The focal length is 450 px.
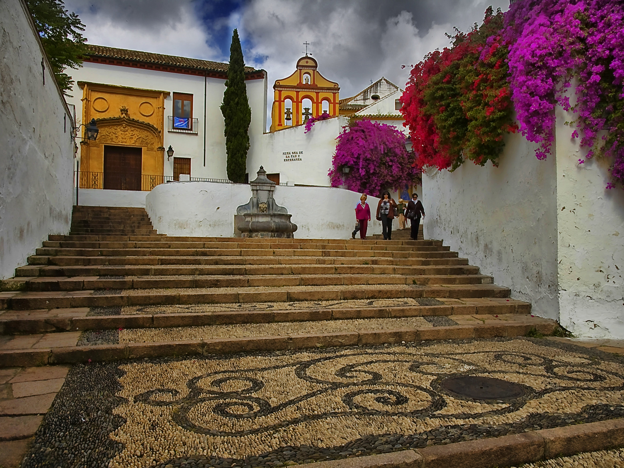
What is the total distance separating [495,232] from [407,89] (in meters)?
2.87

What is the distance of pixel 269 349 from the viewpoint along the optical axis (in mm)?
4533

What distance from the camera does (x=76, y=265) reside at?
6901mm

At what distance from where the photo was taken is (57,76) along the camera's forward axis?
11578 mm

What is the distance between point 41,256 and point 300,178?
1638cm

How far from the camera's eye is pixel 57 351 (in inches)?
153

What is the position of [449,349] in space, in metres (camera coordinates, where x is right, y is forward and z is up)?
(1.42, 4.71, -1.19)

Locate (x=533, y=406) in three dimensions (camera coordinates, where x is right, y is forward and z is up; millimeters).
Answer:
(1511, 3107, -1174)

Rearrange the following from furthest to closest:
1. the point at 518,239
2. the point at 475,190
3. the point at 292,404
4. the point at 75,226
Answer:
the point at 75,226 → the point at 475,190 → the point at 518,239 → the point at 292,404

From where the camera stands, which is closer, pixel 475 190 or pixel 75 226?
pixel 475 190

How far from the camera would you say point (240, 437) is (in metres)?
2.56

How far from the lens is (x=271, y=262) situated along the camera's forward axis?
25.6 feet

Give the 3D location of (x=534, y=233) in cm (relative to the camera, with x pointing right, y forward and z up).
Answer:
(306, 626, 0)

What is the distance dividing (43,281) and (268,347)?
126 inches

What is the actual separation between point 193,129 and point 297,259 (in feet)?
56.0

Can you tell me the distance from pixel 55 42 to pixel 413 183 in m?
16.6

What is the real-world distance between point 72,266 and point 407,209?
8360mm

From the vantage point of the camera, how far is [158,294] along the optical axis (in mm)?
5679

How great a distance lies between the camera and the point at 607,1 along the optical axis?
5.16 meters

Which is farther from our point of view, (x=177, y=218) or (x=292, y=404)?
(x=177, y=218)

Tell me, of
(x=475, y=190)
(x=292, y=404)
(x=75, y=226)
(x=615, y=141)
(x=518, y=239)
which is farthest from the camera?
(x=75, y=226)

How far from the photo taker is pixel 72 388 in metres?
3.31

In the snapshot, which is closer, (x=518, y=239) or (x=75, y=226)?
(x=518, y=239)
